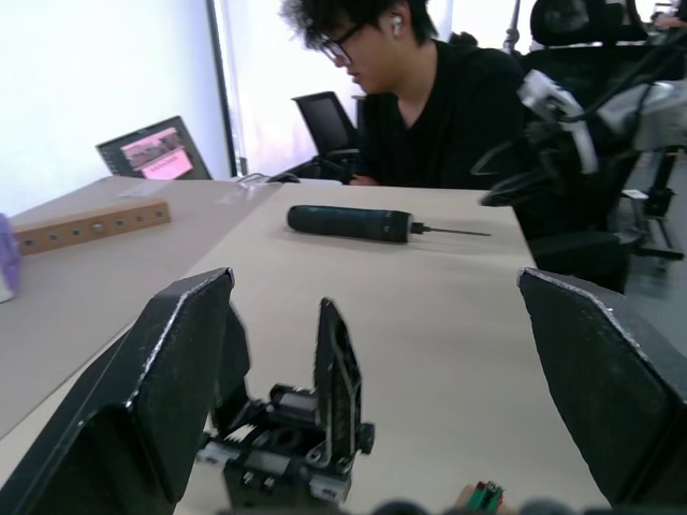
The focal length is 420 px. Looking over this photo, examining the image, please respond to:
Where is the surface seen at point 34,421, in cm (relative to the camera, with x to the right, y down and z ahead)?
(-22.1, 11.9, 29.8)

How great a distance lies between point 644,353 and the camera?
6.3cm

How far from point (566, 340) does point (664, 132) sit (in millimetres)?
399

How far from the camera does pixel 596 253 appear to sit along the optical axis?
0.862 m

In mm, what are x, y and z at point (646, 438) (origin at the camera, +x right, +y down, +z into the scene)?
(45, 27, 61)

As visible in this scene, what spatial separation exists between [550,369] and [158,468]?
0.249 ft

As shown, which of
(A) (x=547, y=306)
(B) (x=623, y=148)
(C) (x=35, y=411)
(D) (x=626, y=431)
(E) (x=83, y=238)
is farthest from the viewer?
(E) (x=83, y=238)

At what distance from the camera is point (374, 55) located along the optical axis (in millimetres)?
783

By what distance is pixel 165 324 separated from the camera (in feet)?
0.229

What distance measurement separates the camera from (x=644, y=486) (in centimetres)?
6.3

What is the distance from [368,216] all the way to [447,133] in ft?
1.274

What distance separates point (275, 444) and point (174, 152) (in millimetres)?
998

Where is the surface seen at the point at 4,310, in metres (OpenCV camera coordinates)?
(-0.349, 0.058, 0.429)

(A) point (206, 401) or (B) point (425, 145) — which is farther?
(B) point (425, 145)

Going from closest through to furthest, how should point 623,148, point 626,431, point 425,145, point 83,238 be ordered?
point 626,431, point 623,148, point 83,238, point 425,145

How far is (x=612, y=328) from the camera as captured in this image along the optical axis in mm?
69

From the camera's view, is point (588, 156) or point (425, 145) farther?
point (425, 145)

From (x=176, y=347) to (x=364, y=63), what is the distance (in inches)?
32.20

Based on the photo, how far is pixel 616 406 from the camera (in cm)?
6.7

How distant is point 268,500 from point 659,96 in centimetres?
43.9

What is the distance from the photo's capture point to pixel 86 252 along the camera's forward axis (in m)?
0.547

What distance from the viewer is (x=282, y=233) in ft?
1.916

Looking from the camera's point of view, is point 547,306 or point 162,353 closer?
point 162,353
